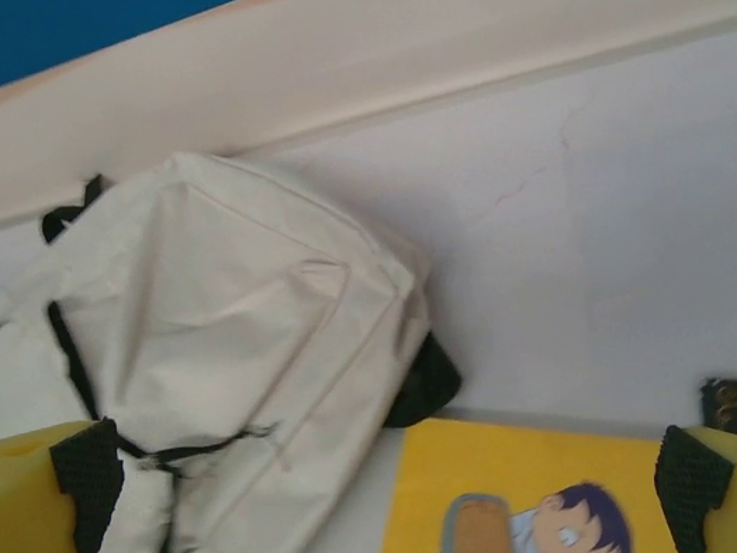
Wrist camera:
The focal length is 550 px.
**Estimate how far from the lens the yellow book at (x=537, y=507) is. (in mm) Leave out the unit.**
252

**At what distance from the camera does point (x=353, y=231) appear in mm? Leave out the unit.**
346

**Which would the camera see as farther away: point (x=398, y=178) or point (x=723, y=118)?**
point (x=398, y=178)

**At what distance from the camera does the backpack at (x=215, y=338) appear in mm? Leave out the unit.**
345

